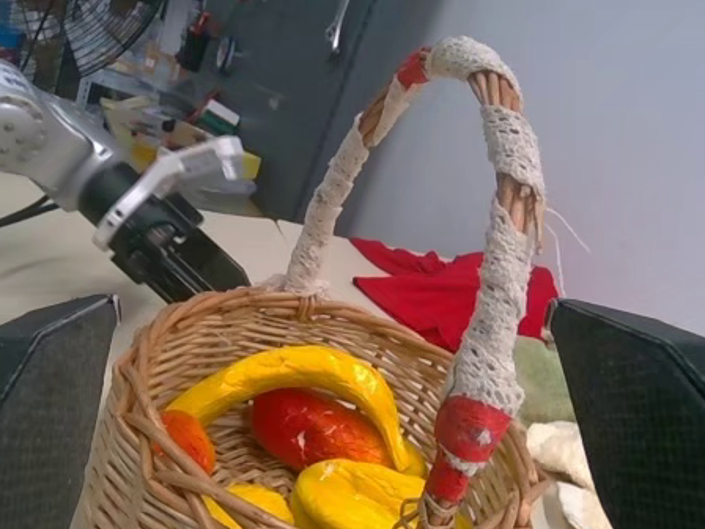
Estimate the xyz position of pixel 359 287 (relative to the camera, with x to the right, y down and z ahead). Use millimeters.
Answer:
(7, 27, 723)

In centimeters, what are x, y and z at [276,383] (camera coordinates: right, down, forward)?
(-4.1, 6.3, 32.8)

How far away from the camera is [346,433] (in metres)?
0.331

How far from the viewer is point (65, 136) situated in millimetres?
363

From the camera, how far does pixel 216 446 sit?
1.121ft

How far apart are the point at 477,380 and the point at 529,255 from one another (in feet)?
0.129

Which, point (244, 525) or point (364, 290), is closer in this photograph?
point (244, 525)

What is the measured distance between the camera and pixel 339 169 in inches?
12.63

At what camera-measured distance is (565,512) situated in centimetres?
44.5

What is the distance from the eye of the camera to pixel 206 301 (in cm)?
30.5

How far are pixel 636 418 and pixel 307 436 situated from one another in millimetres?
265

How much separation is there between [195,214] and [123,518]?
23.6cm

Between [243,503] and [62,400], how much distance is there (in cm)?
12.4

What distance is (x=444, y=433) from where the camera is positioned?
0.585 ft

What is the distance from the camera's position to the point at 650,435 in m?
0.077

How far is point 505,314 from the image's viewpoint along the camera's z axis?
0.183 metres

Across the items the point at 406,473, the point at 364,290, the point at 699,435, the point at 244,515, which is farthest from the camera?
the point at 364,290

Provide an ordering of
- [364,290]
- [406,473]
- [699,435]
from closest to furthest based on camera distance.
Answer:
[699,435], [406,473], [364,290]

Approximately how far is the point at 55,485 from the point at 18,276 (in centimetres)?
42.7

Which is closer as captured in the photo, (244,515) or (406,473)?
(244,515)

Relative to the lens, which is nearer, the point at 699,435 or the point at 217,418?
the point at 699,435

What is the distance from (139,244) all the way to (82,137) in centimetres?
7.5

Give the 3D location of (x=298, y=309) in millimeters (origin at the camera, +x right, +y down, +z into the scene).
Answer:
(-31, 25, 344)
